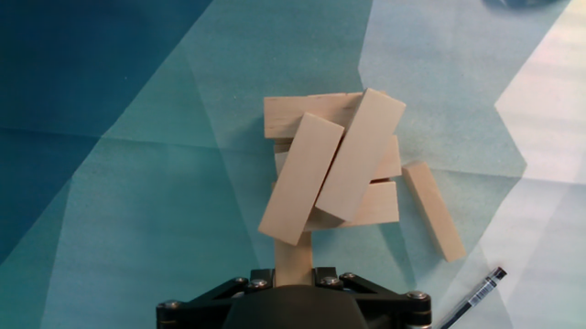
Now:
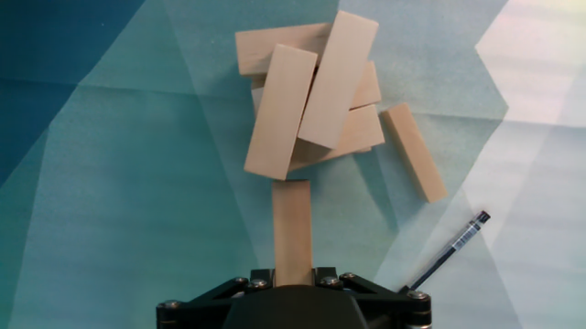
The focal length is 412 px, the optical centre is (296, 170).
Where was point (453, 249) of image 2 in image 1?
[469, 304]
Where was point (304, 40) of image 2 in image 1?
[331, 111]
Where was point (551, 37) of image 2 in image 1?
[571, 96]
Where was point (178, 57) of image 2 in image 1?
[200, 111]
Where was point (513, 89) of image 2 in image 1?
[531, 146]
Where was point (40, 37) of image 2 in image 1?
[65, 89]
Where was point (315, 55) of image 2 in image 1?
[342, 128]
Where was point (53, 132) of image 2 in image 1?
[76, 182]
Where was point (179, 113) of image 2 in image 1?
[201, 166]
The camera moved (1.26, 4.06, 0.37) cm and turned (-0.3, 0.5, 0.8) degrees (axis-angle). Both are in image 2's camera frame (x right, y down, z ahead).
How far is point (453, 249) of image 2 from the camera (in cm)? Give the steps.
Same point in image 1: (469, 304)
Lens distortion: small
Without the rotation = (469, 304) rotated by (0.3, -0.5, -0.8) degrees = (466, 299)
Shift in y = 299 - 249 = 50 px
Pixels from centre = 299 - 170 = 129 px
Depth = (focal length × move down - pixels from centre × move ahead) / shift = (412 × 4.06 - 129 × 0.37) / 50 = (1672.72 - 47.73) / 50 = 1624.99 / 50 = 32.5 cm
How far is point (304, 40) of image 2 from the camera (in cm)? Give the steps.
Same point in image 1: (331, 111)
Lens distortion: small
Without the rotation = (331, 111) rotated by (0.3, -0.5, -0.8) degrees = (327, 108)
Shift in y = 108 - 40 = 68 px
Pixels from centre = 108 - 170 = -62 px
Depth = (focal length × move down - pixels from centre × move ahead) / shift = (412 × 4.06 - (-62) × 0.37) / 68 = (1672.72 - (-22.94)) / 68 = 1695.66 / 68 = 24.9 cm
